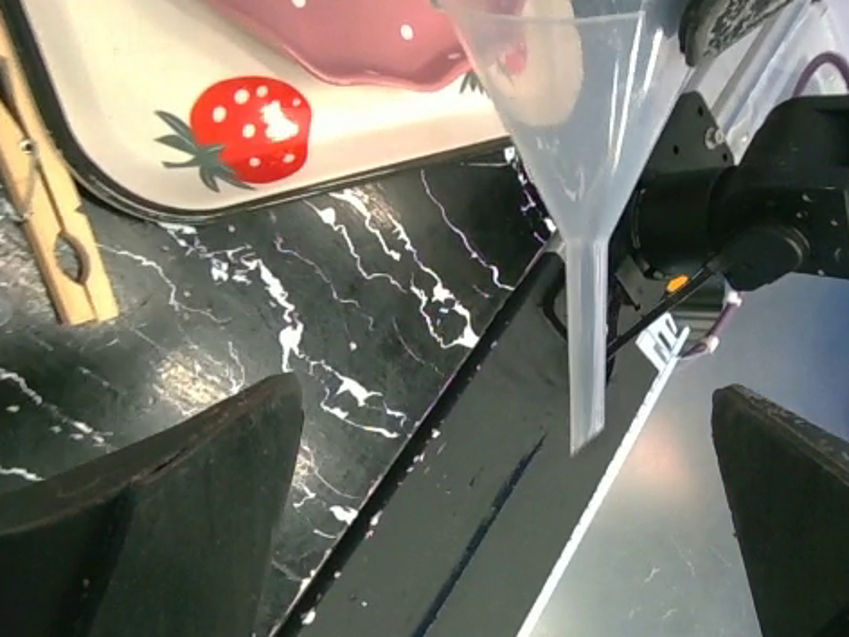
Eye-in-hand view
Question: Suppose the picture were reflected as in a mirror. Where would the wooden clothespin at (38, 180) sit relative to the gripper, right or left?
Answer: right

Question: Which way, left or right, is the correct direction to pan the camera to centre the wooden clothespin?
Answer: left

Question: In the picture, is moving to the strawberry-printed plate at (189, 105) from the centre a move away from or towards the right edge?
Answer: away from

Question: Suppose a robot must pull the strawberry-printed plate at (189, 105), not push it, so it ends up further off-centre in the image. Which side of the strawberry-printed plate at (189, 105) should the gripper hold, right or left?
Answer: left

